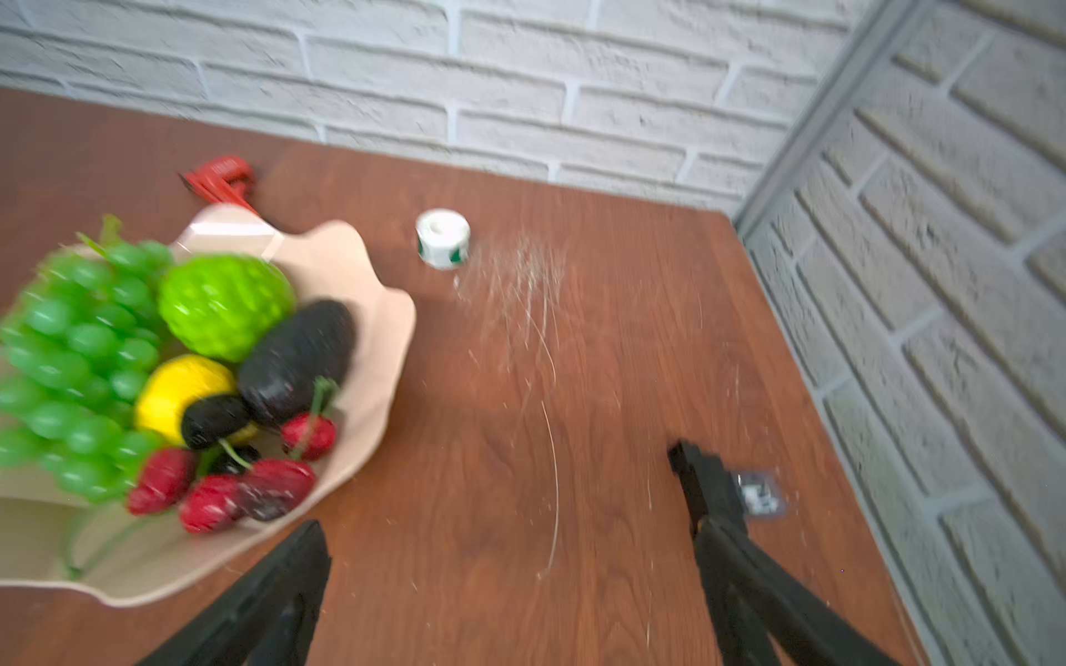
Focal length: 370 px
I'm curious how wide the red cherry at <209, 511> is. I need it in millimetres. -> 29 millimetres
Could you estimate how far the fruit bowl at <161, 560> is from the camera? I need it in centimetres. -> 18.1 centimetres
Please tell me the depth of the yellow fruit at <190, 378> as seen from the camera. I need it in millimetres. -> 228 millimetres
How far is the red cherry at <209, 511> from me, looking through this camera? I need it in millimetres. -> 192 millimetres
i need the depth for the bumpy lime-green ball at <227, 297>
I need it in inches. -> 9.5 inches
